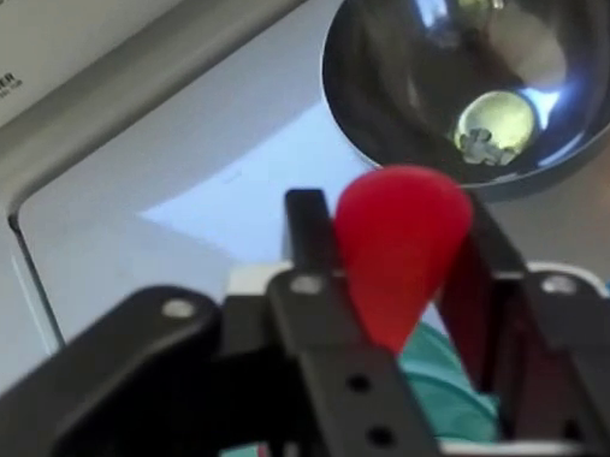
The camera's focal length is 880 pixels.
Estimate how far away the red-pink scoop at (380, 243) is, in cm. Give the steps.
Actual size ≈ 2.2 cm
Endpoints: (335, 220), (445, 277)
Apparent size = √((445 − 335)² + (277 − 220)²) = 124 px
Depth = focal length × actual size ÷ apparent size = 880 × 2.2 ÷ 124 = 15.6 cm
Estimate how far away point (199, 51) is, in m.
0.465
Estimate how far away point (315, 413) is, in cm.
9.2
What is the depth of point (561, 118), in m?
0.349
